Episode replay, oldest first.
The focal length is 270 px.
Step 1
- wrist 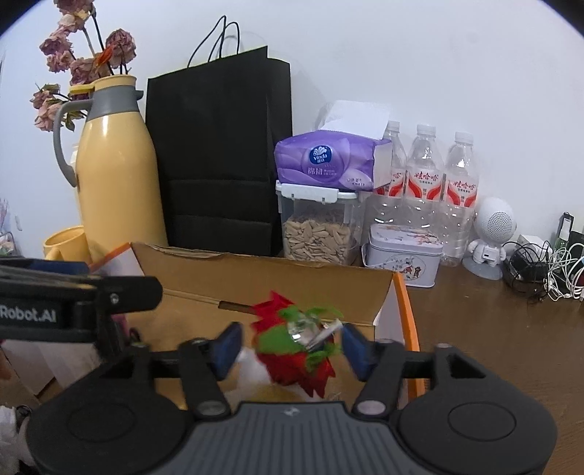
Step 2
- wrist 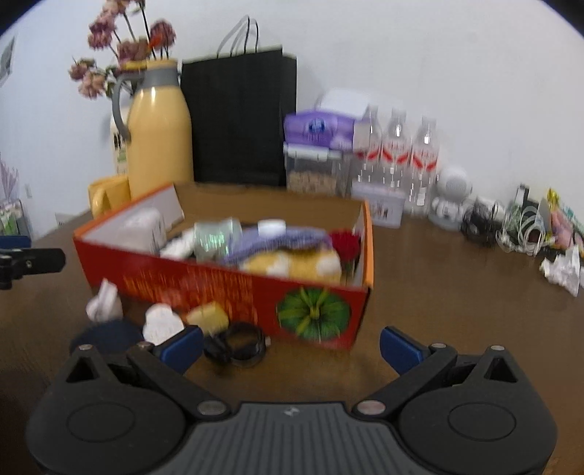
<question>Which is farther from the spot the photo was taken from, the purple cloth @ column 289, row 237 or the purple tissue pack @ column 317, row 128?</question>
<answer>the purple tissue pack</answer>
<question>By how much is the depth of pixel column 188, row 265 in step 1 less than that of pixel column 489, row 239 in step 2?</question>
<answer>153 mm</answer>
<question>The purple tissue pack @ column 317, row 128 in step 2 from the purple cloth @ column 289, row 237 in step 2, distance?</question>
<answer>297 mm</answer>
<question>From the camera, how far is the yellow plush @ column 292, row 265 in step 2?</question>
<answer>240 mm</answer>
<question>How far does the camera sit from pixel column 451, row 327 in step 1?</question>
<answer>276 mm</answer>
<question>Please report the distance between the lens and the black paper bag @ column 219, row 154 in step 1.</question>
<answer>381 mm</answer>
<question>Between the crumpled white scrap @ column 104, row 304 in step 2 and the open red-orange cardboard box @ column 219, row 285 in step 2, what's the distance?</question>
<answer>124 mm</answer>
